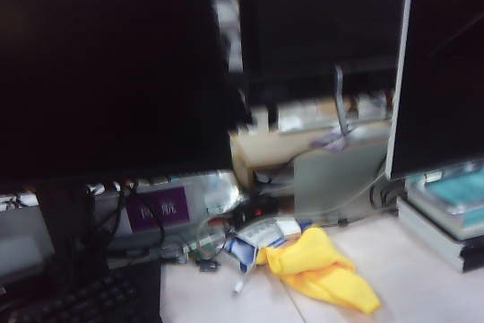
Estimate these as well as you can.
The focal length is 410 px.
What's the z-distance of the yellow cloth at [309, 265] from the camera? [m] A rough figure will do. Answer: About 0.73 m.
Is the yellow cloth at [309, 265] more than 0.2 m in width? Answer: no
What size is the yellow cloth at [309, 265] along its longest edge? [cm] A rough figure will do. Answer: About 20 cm.
